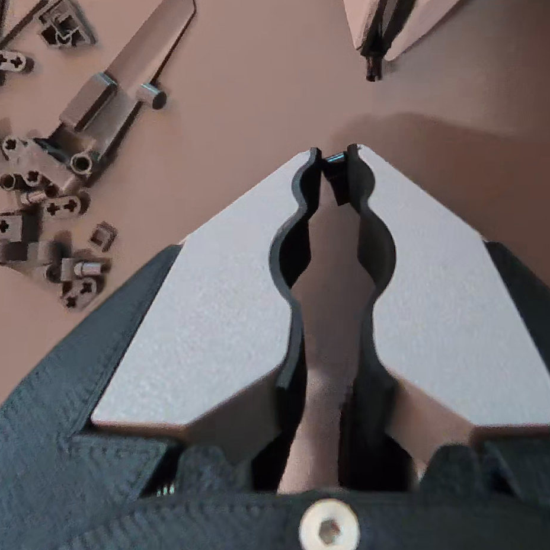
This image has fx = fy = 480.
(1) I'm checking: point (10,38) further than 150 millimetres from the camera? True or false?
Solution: True.
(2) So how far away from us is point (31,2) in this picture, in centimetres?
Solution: 18.9
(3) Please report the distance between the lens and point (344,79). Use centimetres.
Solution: 15.8
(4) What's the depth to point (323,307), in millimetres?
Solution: 165
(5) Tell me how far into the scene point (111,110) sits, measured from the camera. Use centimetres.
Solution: 18.2
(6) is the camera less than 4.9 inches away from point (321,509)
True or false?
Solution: True.
